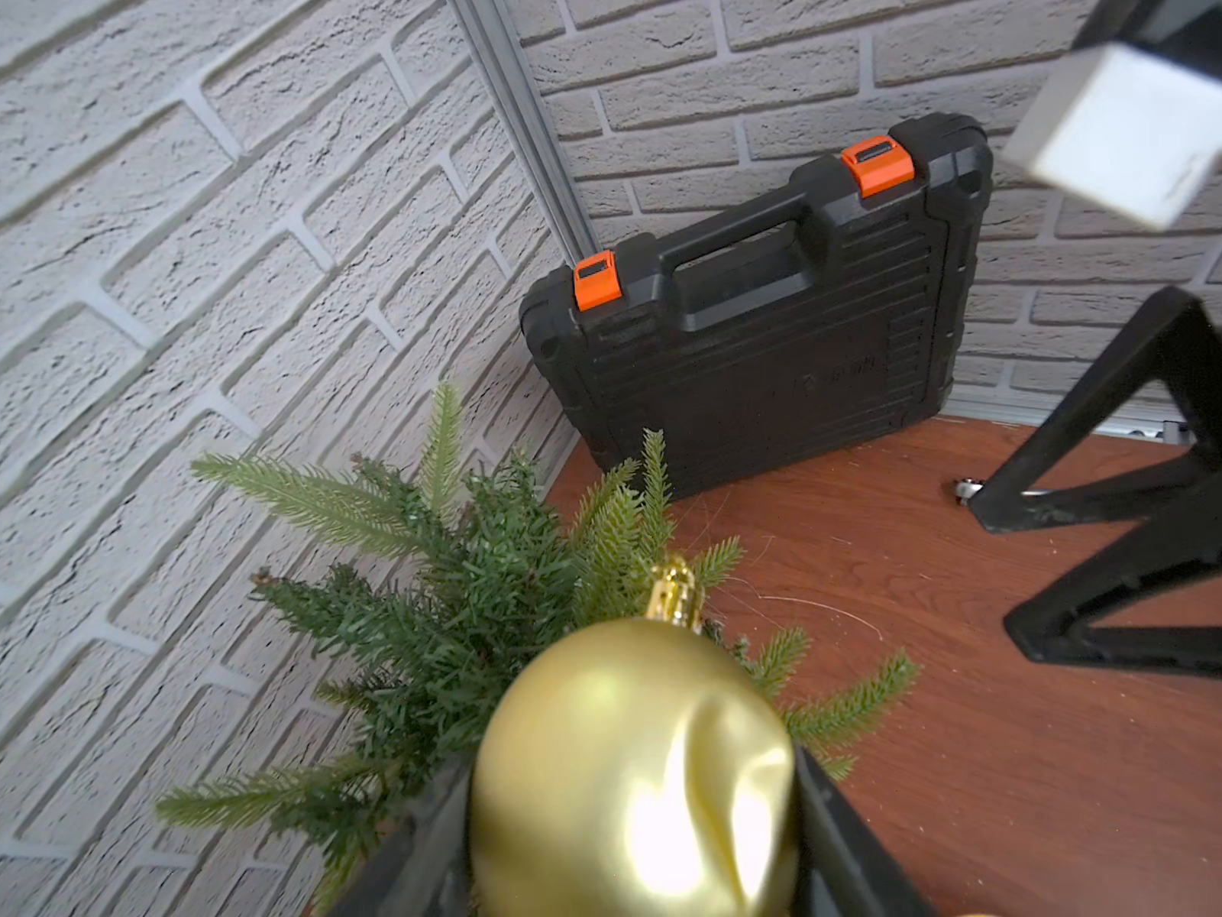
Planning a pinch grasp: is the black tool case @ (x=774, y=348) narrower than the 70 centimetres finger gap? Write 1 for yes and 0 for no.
1
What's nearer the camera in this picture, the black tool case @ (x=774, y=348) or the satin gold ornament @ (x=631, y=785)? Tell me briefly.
Closer: the satin gold ornament
